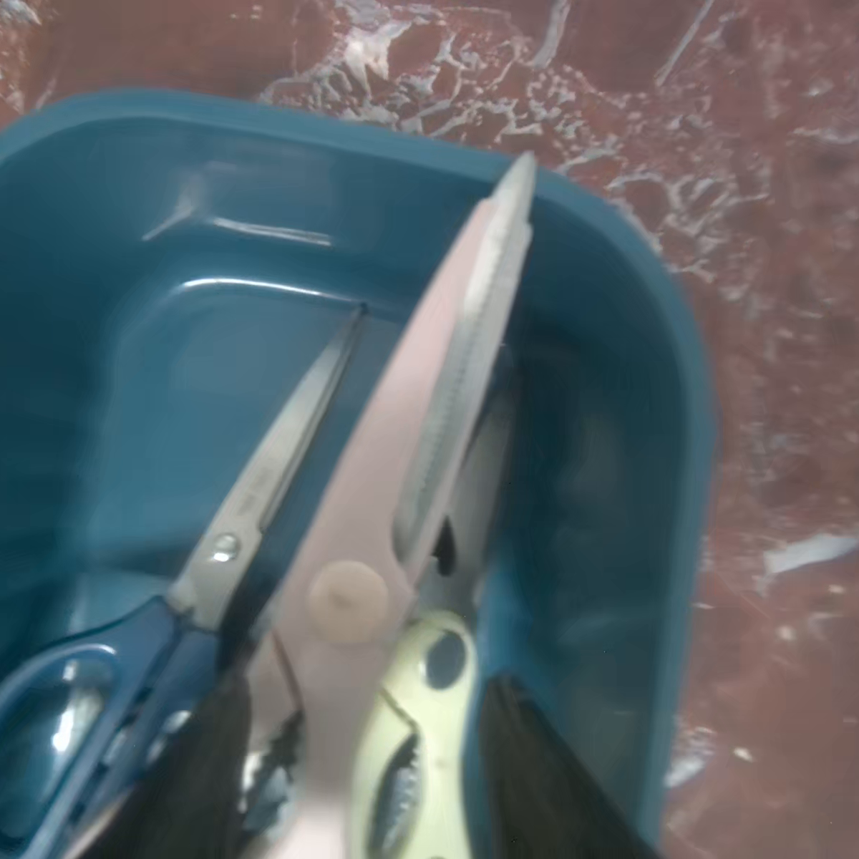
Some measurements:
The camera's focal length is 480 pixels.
in-plane offset from the tool axis to the rounded teal plastic storage box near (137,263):
Left: 7cm, up: 6cm
sensor-to-rounded teal plastic storage box distance:
14cm
distance from fingertips to the blue-handled scissors:
7cm
